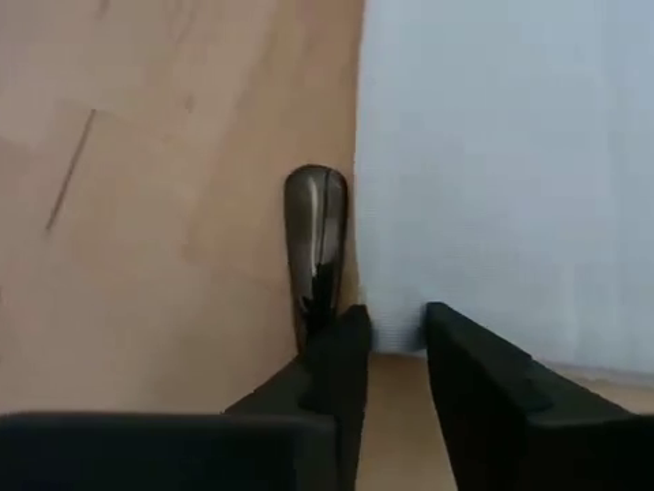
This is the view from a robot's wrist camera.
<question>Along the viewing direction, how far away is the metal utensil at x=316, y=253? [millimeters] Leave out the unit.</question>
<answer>110</answer>
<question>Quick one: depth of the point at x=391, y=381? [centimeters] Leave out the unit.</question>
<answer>11.1</answer>
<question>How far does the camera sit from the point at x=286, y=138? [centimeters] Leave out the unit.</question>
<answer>11.9</answer>
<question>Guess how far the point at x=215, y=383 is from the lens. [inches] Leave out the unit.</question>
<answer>4.4</answer>
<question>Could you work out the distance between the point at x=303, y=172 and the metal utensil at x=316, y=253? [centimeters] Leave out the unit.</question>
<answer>2.1</answer>
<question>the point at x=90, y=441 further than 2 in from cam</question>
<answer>No.</answer>
